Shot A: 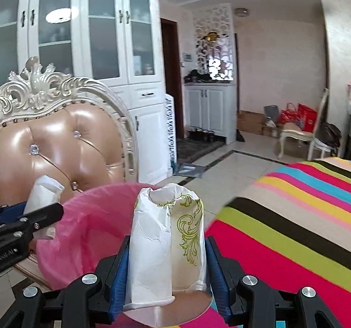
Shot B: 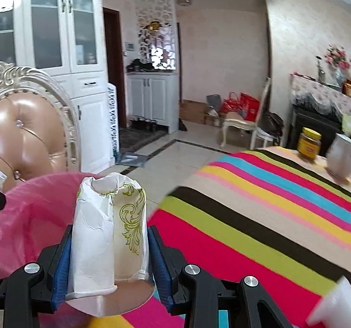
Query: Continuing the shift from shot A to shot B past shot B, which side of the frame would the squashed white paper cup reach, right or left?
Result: left
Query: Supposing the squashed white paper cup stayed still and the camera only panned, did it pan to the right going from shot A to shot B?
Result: yes
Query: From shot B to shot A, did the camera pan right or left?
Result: left
